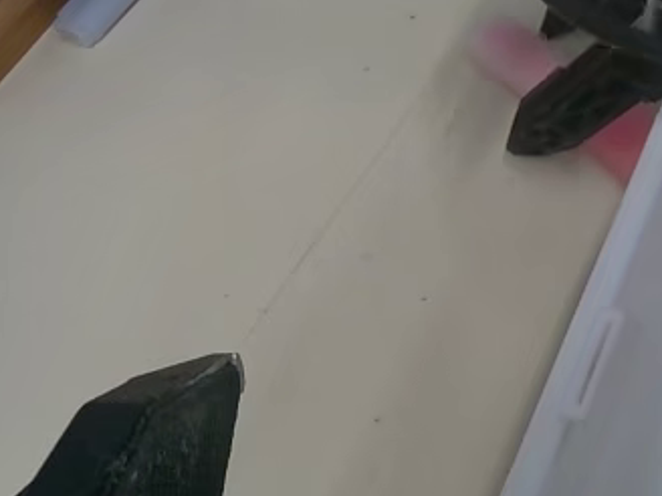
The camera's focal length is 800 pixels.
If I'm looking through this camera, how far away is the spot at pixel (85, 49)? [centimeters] 46.5 centimeters
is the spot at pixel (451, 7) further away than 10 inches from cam Yes
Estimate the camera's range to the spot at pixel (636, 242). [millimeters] 177 millimeters
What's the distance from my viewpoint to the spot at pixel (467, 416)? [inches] 10.6 inches
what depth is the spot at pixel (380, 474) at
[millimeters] 269 millimeters
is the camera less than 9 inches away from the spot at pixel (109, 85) No
